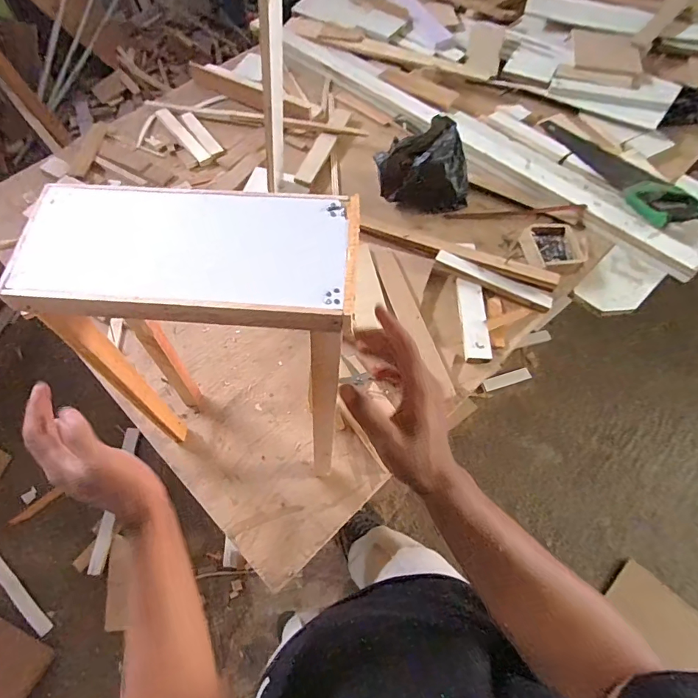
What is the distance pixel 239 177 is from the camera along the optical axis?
1115 mm

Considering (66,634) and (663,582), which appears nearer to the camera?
(66,634)

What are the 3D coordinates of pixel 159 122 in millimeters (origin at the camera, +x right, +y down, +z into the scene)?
(-535, -625, 1186)

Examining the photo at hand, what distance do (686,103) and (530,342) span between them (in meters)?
0.788

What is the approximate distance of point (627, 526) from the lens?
1.481 meters

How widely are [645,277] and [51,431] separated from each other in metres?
1.133

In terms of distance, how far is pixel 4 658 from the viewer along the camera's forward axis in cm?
107.1

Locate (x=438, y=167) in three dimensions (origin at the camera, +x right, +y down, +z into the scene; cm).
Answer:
(19.1, -40.5, 104.7)

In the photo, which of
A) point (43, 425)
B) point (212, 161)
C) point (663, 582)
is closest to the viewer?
point (43, 425)

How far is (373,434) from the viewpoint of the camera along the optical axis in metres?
0.384

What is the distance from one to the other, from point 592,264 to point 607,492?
2.859 ft

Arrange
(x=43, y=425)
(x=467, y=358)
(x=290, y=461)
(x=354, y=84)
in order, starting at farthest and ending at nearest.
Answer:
(x=354, y=84), (x=467, y=358), (x=290, y=461), (x=43, y=425)

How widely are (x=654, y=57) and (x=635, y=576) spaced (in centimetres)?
160.6

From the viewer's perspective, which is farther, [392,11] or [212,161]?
[392,11]

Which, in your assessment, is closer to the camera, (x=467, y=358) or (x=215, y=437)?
(x=215, y=437)

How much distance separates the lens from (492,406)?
5.483 ft

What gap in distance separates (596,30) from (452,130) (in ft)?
2.578

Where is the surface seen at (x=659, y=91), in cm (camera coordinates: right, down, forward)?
(76.7, -64.2, 126.0)

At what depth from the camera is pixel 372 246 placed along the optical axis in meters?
0.972

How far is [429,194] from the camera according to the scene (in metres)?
1.064

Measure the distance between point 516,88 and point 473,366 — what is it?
875mm

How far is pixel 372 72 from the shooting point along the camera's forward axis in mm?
1305

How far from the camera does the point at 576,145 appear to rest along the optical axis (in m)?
1.185
